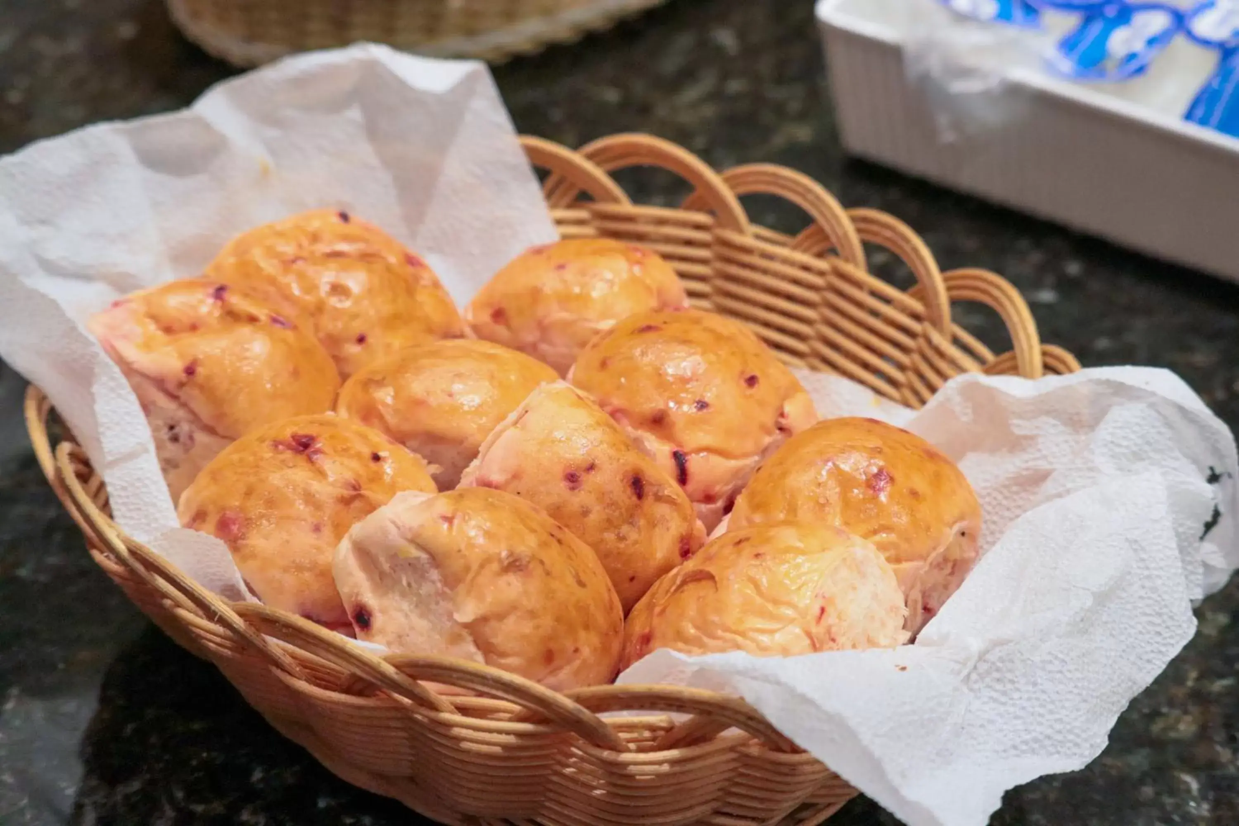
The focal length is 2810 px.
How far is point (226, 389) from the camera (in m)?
0.723
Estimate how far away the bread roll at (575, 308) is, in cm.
76.1
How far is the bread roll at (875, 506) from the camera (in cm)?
68.6
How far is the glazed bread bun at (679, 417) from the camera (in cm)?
71.5
